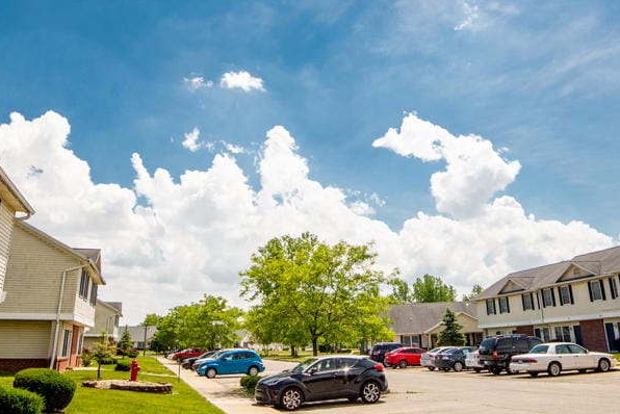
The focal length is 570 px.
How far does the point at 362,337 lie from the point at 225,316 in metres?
37.7

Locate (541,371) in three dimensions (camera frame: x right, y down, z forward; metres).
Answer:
(11.82, 8.16, 30.07)

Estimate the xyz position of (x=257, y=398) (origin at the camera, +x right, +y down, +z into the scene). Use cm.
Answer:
(-182, 674, 2187)

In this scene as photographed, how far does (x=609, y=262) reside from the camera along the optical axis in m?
44.9

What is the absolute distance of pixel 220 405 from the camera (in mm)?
21289

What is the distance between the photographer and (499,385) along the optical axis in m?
25.9

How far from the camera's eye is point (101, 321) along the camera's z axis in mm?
82497

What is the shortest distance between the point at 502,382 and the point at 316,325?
910cm

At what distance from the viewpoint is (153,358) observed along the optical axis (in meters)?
69.5

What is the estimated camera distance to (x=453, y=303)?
260ft

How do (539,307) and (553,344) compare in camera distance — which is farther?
(539,307)

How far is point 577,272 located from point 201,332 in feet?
131

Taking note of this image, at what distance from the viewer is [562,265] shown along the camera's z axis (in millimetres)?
50618

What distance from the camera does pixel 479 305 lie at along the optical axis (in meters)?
61.1

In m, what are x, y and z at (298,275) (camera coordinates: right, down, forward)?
(-0.52, 3.22, 29.46)

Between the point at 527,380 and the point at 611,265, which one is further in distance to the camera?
the point at 611,265

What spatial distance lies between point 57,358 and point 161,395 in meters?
10.7

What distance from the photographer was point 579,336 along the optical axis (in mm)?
47081

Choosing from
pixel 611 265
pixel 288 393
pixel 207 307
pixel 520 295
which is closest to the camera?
pixel 288 393

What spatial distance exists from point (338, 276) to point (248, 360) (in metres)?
12.7

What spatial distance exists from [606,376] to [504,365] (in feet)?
19.4

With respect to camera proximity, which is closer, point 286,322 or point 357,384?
point 357,384

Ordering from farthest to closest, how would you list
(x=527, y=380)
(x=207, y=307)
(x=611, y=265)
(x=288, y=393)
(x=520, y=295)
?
(x=207, y=307)
(x=520, y=295)
(x=611, y=265)
(x=527, y=380)
(x=288, y=393)
